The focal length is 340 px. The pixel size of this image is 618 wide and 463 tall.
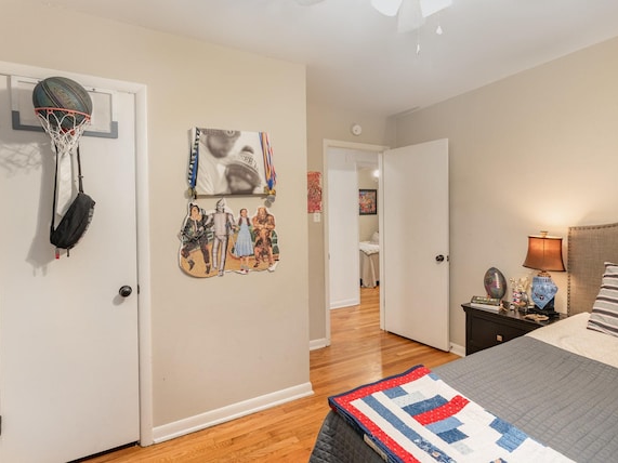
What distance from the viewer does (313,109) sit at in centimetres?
344

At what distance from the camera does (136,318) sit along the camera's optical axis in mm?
2060

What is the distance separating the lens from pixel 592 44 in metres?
2.30

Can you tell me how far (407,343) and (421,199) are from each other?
5.06 feet

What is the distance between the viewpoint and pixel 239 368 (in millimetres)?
2370

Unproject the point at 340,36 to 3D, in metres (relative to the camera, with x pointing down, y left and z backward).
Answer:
(-1.23, -0.20, -2.14)

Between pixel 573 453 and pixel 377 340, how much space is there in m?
2.81

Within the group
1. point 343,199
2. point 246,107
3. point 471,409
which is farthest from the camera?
point 343,199

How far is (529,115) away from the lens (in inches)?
106

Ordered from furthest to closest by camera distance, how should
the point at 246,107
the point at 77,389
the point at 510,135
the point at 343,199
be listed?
the point at 343,199, the point at 510,135, the point at 246,107, the point at 77,389

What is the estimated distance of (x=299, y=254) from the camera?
2580 millimetres

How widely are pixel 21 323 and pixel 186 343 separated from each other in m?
0.86

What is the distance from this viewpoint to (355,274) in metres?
5.25

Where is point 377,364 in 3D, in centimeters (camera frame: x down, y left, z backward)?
(123, -63, -316)

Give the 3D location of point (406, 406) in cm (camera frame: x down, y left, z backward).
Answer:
(64, -35, -124)

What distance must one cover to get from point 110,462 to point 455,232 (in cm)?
320

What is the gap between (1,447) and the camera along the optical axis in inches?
69.4

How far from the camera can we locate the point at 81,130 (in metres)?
1.77

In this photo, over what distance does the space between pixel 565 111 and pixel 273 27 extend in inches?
84.6

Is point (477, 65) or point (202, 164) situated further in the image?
point (477, 65)

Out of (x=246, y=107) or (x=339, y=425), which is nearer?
(x=339, y=425)

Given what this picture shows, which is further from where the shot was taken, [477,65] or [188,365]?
[477,65]

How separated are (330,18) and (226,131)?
3.04 ft
